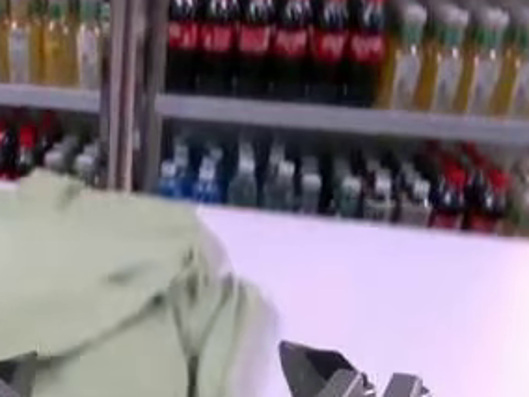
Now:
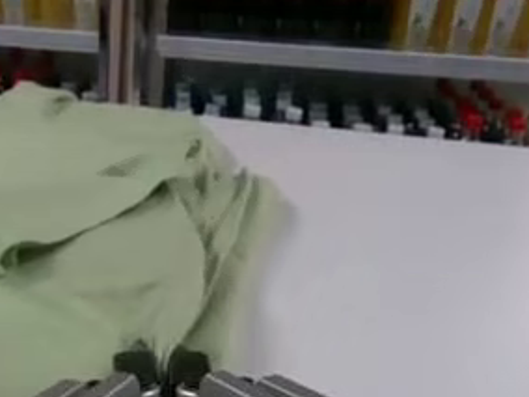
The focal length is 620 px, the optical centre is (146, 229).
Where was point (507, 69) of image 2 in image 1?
[487, 130]
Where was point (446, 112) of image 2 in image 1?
[431, 167]
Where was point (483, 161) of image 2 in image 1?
[455, 254]
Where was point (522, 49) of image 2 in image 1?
[500, 111]
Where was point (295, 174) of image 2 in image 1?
[280, 267]
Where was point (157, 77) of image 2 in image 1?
[155, 133]
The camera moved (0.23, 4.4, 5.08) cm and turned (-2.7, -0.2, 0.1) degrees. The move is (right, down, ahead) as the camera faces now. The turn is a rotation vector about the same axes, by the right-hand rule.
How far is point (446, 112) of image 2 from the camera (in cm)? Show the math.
Same point in image 1: (431, 167)
Lens distortion: small
With the camera's turn undone = (431, 167) rotated by (2.7, 0.2, -0.1) degrees = (435, 137)
Parallax in y = 137 − 112 = 25 px
Pixels from centre = 137 − 229 = -92 px
Depth = (focal length × move down − pixels from centre × move ahead) ÷ parallax = (620 × 4.4 − (-92) × 5.08) ÷ 25 = (2728 − (-467.36)) ÷ 25 = 3195.36 ÷ 25 = 127.8 cm
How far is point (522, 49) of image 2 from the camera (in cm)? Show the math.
Same point in image 1: (500, 111)
Lens distortion: small
With the camera's turn undone = (500, 111) rotated by (2.7, 0.2, -0.1) degrees = (506, 80)
Parallax in y = 80 − 49 = 31 px
Pixels from centre = 80 − 229 = -149 px
Depth = (focal length × move down − pixels from centre × move ahead) ÷ parallax = (620 × 4.4 − (-149) × 5.08) ÷ 31 = (2728 − (-756.92)) ÷ 31 = 3484.92 ÷ 31 = 112.4 cm
